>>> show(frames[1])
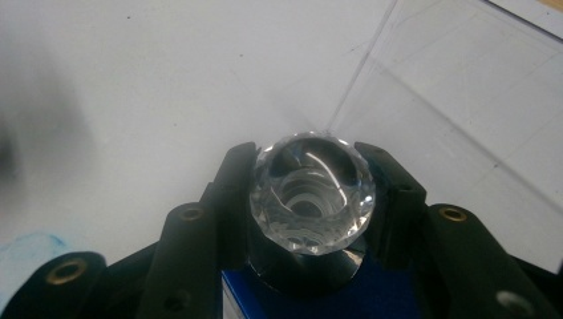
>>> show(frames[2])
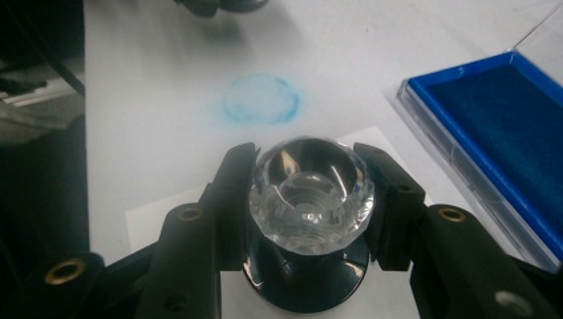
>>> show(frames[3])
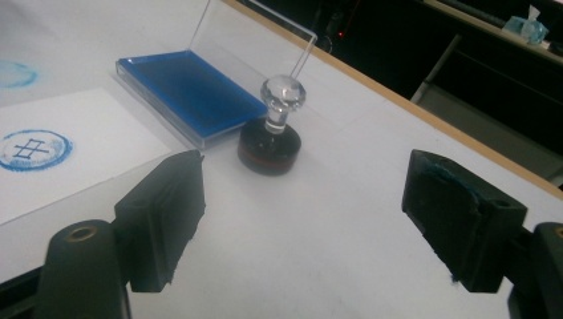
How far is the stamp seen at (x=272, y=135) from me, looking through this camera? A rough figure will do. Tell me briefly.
Roughly 9 in.
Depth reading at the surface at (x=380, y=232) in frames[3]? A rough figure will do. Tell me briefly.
Somewhere near 9 in.
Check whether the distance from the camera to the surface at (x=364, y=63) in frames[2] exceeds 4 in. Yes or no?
yes
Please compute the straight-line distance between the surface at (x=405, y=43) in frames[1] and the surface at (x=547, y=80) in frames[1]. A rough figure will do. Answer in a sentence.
They're about 4 in apart.
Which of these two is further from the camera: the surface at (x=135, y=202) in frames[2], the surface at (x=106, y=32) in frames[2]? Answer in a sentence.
The surface at (x=106, y=32) in frames[2] lies farther out.
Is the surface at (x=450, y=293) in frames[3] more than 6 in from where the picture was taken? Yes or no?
yes
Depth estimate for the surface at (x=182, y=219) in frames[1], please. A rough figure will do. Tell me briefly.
Roughly 3 in from the viewpoint.
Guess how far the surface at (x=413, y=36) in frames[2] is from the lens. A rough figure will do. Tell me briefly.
Depth: 9 in.
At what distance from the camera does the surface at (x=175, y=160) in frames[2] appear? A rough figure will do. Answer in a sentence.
It's roughly 6 in from the lens.
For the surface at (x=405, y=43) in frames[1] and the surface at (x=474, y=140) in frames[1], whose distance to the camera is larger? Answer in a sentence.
The more distant is the surface at (x=405, y=43) in frames[1].
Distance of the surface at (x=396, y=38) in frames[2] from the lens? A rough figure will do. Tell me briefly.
9 in, roughly.
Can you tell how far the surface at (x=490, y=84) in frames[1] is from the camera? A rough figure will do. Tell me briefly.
About 8 in.
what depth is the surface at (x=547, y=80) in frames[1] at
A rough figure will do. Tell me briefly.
7 in or so.
